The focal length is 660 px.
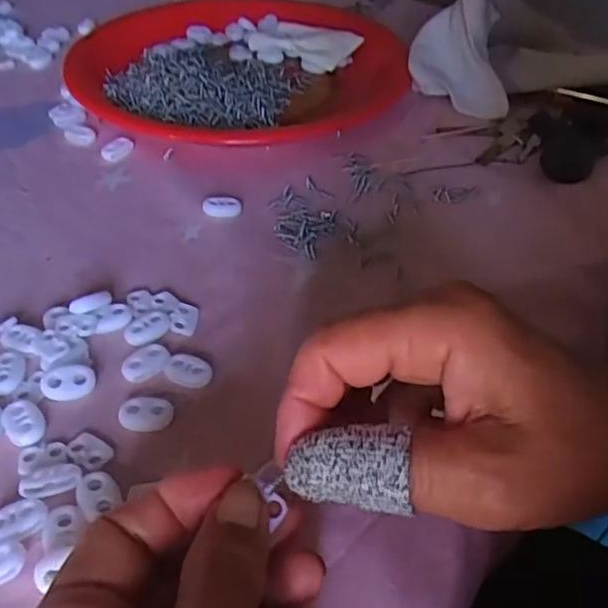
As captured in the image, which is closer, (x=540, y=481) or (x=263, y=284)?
(x=540, y=481)

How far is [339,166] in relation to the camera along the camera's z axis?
1.386 feet

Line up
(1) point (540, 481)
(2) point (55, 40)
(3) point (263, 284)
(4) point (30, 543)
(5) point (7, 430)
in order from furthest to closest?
(2) point (55, 40) → (3) point (263, 284) → (5) point (7, 430) → (4) point (30, 543) → (1) point (540, 481)

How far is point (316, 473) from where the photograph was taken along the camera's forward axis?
0.200 meters

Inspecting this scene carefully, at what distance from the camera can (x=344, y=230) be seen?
37.6 cm

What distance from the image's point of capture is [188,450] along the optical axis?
270 millimetres

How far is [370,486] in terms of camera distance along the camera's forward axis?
0.192 metres

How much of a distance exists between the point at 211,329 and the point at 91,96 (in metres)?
0.217

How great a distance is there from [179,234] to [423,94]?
228 mm

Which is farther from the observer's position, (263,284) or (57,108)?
(57,108)

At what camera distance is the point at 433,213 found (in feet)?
1.279

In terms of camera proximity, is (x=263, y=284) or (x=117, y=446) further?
(x=263, y=284)

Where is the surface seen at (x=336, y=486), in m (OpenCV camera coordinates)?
(0.010, 0.055, 0.199)

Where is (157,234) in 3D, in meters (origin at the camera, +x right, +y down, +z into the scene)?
(-0.083, -0.039, 0.373)

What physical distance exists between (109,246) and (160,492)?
0.630ft

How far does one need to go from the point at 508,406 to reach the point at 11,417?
19.9 cm

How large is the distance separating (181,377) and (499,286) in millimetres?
169

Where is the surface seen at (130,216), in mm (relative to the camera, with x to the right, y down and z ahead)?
(-101, -51, 382)

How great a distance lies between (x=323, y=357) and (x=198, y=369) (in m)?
0.104

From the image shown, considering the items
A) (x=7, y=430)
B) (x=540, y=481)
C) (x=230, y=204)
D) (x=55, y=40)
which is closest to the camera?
(x=540, y=481)

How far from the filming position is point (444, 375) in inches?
7.88

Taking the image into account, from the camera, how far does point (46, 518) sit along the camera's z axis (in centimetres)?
24.0

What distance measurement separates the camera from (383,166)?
431 millimetres
